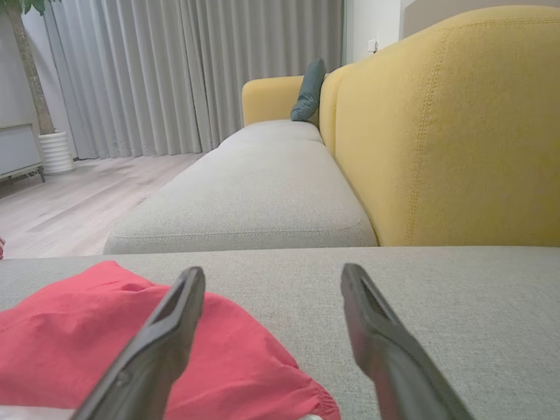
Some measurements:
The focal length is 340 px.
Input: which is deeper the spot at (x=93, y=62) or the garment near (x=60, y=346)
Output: the spot at (x=93, y=62)
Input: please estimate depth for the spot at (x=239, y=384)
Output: 0.2 meters
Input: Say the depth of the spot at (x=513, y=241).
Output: 0.6 meters
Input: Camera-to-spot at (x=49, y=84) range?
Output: 3.6 meters
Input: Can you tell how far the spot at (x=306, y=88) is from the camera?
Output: 2.5 meters
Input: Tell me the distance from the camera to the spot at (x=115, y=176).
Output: 3.0 meters
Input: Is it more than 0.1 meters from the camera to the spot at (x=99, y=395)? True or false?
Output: false
